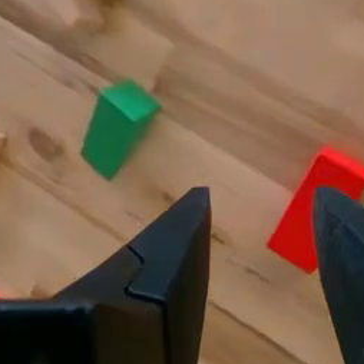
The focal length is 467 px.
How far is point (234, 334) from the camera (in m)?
0.297
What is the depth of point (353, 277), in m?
0.080
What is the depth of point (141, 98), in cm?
29.7
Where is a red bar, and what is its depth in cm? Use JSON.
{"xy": [297, 231], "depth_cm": 25.0}
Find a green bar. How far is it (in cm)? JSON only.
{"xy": [117, 125], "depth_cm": 29.1}
